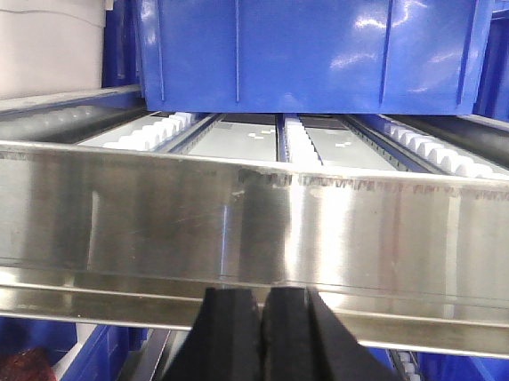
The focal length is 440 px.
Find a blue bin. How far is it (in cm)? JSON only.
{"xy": [310, 52], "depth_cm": 55.1}
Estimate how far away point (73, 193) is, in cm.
21.7
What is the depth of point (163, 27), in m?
0.551
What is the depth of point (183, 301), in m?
0.234
